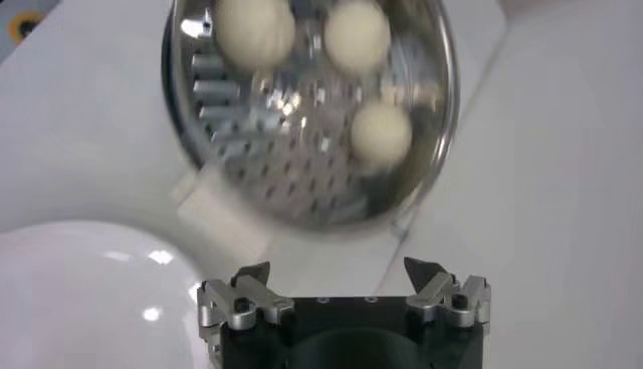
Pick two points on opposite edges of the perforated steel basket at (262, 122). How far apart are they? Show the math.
Real size ≈ 29.4 cm
Edge pixels: (173, 115), (457, 115)
Size in pixels = 457 − 173 = 284 px
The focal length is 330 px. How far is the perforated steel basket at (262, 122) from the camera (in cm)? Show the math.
Depth = focal length × real size / size in pixels = 330 × 29.4 / 284 = 34.2 cm
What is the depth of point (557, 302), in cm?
39.1
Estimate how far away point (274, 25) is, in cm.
28.7
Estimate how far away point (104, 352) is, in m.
0.393
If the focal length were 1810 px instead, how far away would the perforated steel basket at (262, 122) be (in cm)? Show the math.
Depth = focal length × real size / size in pixels = 1810 × 29.4 / 284 = 187.4 cm
